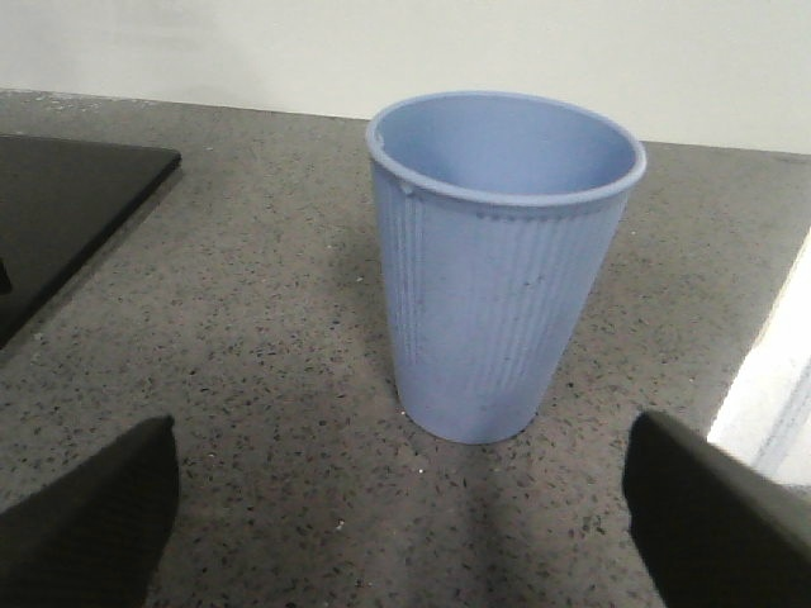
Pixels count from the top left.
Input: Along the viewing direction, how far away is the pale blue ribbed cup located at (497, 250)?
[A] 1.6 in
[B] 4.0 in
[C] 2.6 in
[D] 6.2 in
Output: [D] 6.2 in
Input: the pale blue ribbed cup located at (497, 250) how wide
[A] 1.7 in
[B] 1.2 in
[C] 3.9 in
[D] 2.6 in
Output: [D] 2.6 in
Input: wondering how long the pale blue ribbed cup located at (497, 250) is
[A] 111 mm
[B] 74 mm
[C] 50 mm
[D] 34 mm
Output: [A] 111 mm
